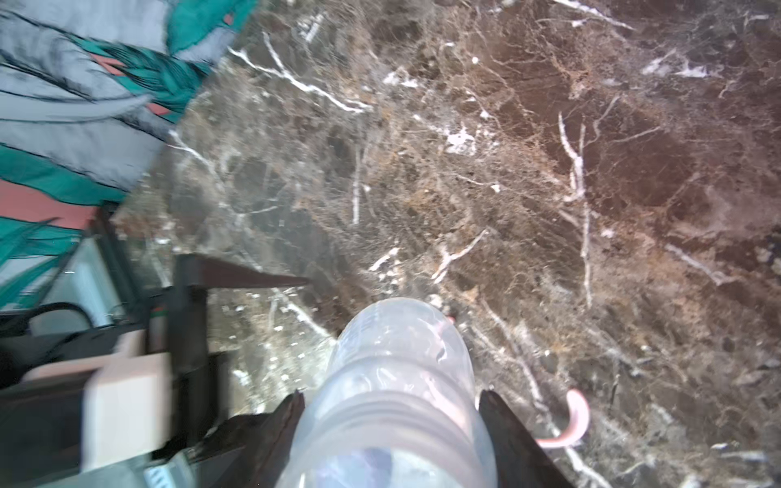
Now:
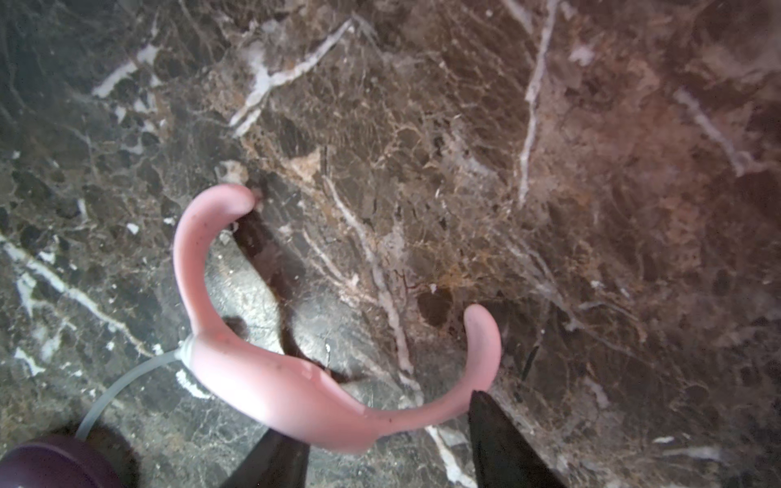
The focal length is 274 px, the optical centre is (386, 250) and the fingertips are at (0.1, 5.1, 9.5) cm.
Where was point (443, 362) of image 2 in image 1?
[559, 394]
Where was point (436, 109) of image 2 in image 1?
[534, 263]
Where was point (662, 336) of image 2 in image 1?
[697, 378]
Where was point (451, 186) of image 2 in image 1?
[548, 300]
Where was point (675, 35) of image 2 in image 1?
[657, 219]
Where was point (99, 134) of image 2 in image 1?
[372, 286]
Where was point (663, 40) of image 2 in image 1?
[651, 222]
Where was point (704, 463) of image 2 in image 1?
out of view
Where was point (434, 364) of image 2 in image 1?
[554, 396]
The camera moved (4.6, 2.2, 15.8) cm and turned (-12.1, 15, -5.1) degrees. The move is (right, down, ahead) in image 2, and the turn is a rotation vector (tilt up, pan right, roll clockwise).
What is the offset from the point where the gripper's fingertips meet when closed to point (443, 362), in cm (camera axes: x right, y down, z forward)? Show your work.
Same point in image 1: (559, 394)
Lens distortion: small, but non-square pixels can throw off triangulation
Estimated depth ≈ 12.8 cm
Right of the camera ≈ 2.6 cm
Down from the camera ≈ 4.9 cm
From the fingertips = (right, down, depth) - fingertips = (2.6, 4.9, 12.8) - (0.1, 5.1, 9.5) = (2.5, -0.2, 3.3) cm
Would closing now pinch that exact spot? no
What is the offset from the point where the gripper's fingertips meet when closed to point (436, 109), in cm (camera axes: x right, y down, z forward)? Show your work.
Same point in image 1: (534, 263)
Lens distortion: small, but non-square pixels can throw off triangulation
Estimated depth ≈ 12.0 cm
Right of the camera ≈ 2.2 cm
Down from the camera ≈ -5.8 cm
From the fingertips = (right, down, depth) - fingertips = (2.2, -5.8, 12.0) - (0.1, 5.1, 9.5) = (2.1, -10.9, 2.5) cm
Would closing now pinch that exact spot? no
